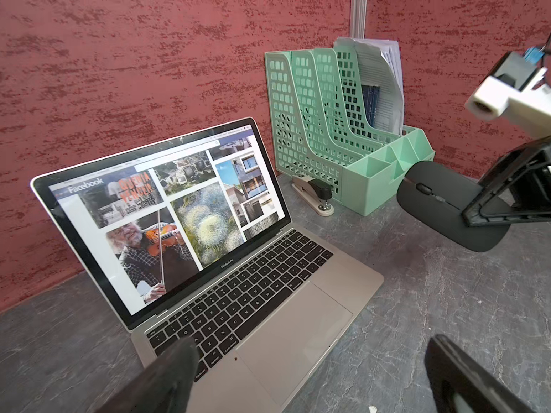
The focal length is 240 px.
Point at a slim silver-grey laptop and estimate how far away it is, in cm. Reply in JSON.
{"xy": [170, 215], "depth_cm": 35.5}
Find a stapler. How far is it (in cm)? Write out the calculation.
Pixel: (312, 189)
Opposite edges: (299, 175), (333, 209)
Apparent size = sqrt((333 - 299)^2 + (209 - 175)^2) = 48 px
Real size ≈ 11.4 cm
Distance = focal length * real size / apparent size = 240 * 11.4 / 48 = 57.0 cm
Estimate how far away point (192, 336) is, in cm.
31.6
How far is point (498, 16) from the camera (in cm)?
52.8
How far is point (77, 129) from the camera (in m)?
0.381
